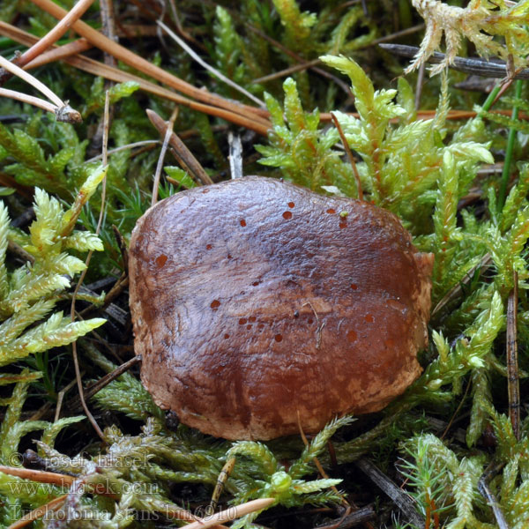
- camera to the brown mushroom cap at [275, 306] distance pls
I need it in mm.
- Around 157 mm.
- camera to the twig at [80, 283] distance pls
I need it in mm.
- Around 184 mm.
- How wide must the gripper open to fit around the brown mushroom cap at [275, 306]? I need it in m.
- My estimate is 0.055 m.
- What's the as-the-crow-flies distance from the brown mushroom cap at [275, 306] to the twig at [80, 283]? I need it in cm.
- 4.9 cm
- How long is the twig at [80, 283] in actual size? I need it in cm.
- 7.1 cm or so.
